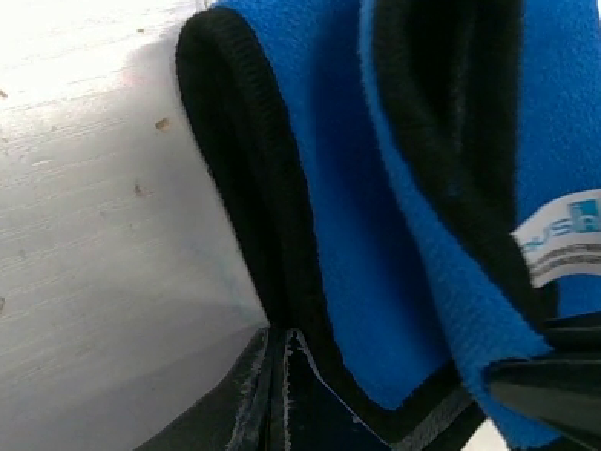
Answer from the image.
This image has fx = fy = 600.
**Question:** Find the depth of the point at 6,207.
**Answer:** 114 mm

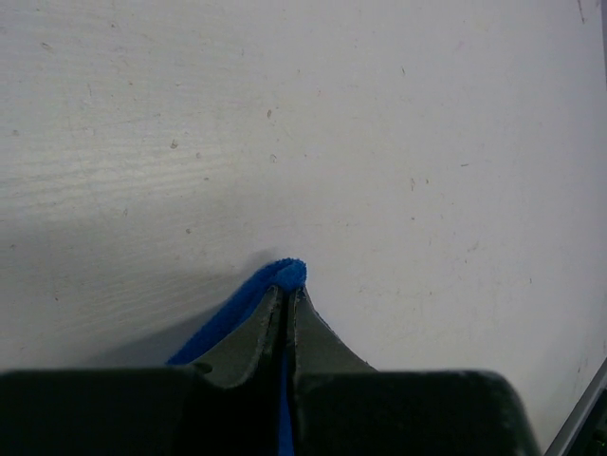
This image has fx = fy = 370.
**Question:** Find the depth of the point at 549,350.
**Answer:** 349 mm

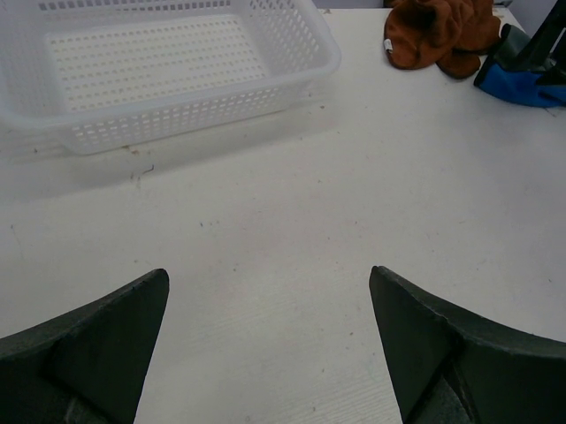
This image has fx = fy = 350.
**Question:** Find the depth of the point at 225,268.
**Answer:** 373 mm

